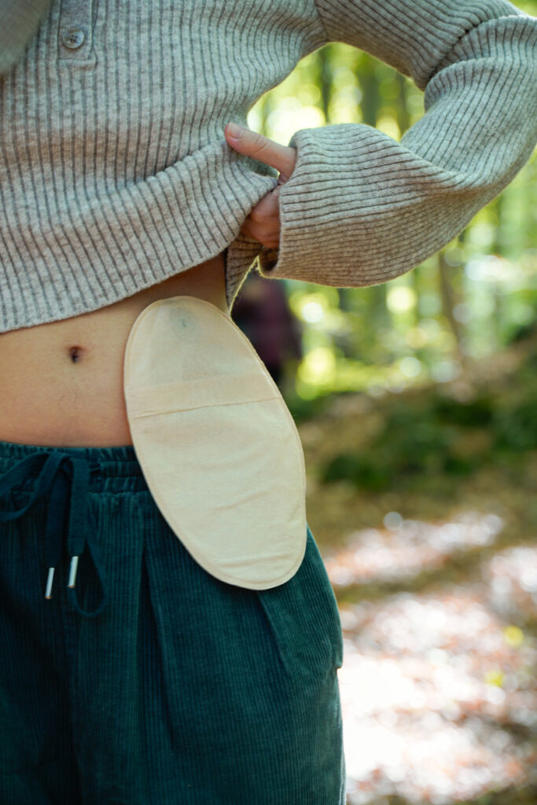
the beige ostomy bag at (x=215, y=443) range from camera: 863 millimeters
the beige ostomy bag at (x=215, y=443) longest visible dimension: 225 millimeters
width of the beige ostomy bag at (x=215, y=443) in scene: 114 millimeters
